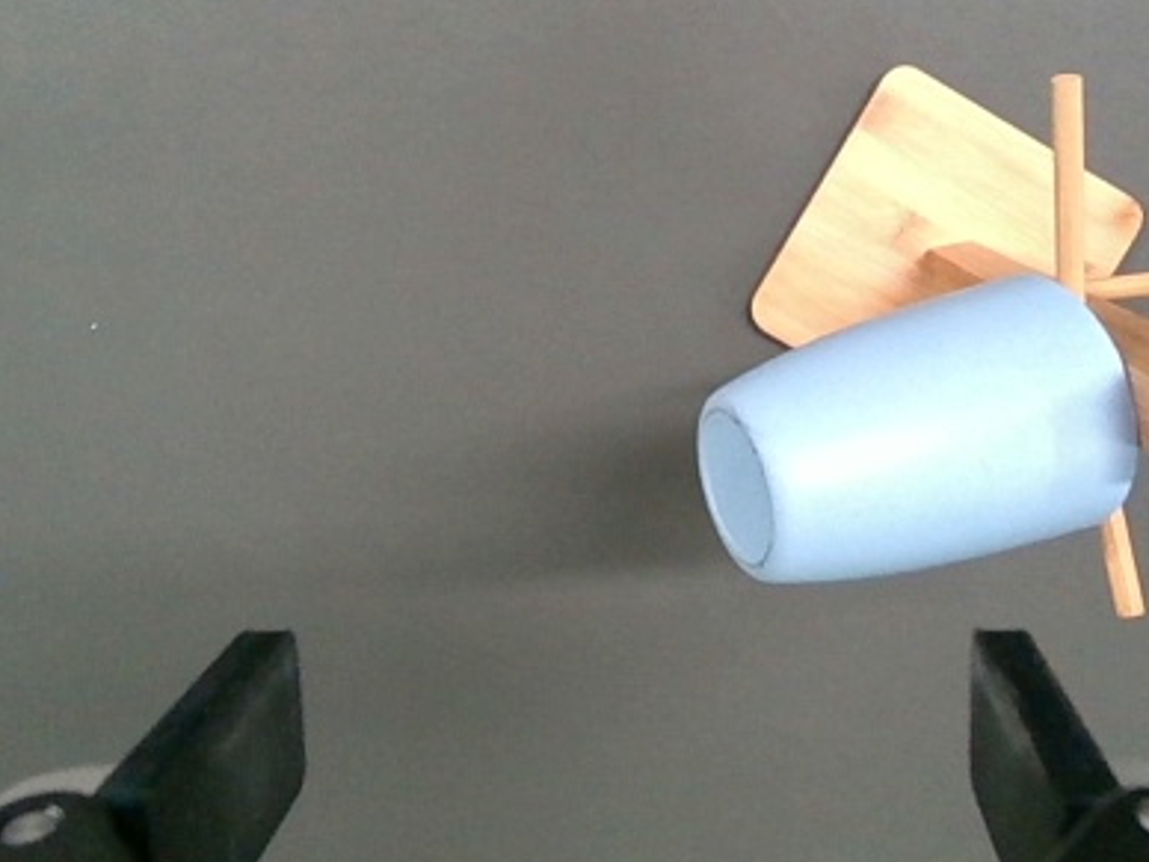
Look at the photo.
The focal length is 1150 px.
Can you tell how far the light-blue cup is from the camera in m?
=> 0.298 metres, roughly.
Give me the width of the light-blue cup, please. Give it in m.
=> Around 0.067 metres, I'd say.
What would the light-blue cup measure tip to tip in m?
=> Looks like 0.119 metres.
